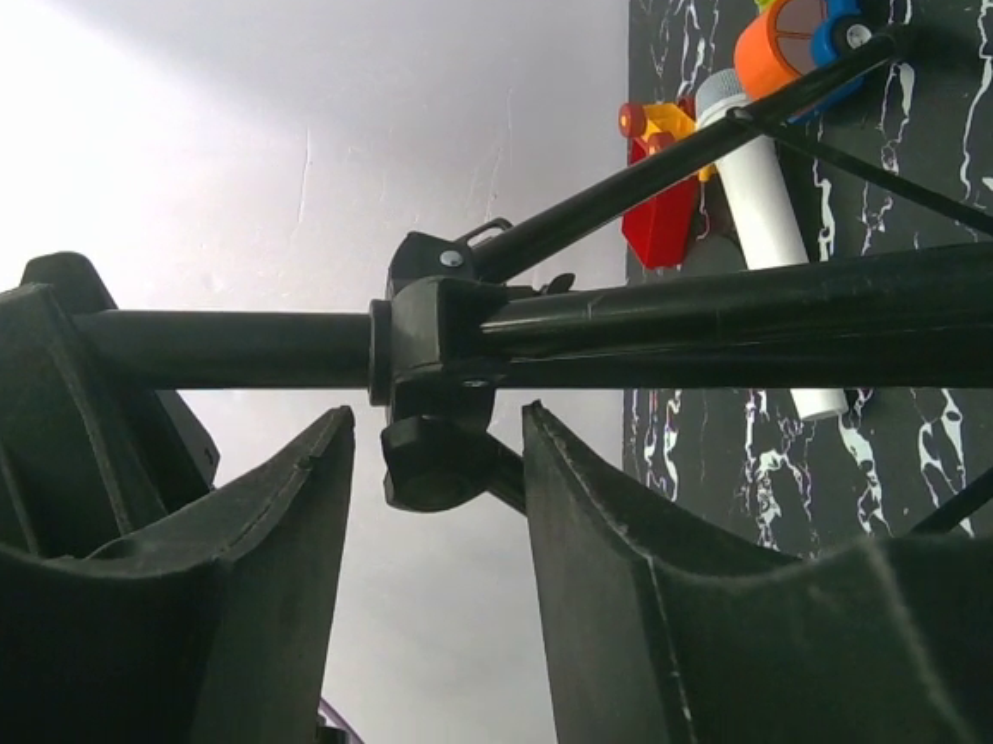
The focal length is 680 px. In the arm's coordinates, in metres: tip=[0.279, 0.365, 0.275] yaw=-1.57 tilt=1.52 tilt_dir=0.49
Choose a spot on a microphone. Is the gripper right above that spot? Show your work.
Microphone: pixel (761, 203)
Going straight down, the gripper lands at: (437, 428)
Gap right in the picture ≈ -0.209 m (measured in the arm's xy plane; from this camera angle, the point appears right of the landing spot)
Gap up in the picture ≈ 0.158 m
Picture right, in the arm's axes = (cos(yaw), sin(yaw)) = (cos(-1.57), sin(-1.57)) = (0.001, -1.000)
Picture up, in the arm's axes = (-sin(yaw), cos(yaw)) = (1.000, 0.001)
Move = gap right × picture right + gap up × picture up = -0.209 × (0.001, -1.000) + 0.158 × (1.000, 0.001) = (0.158, 0.209) m
Target = tip + move = (0.279, 0.365) + (0.158, 0.209) = (0.437, 0.574) m
Distance to move = √(0.158² + 0.209²) = 0.262 m
Lined up (within 0.02 m)? 0.262 ≥ 0.02, so no
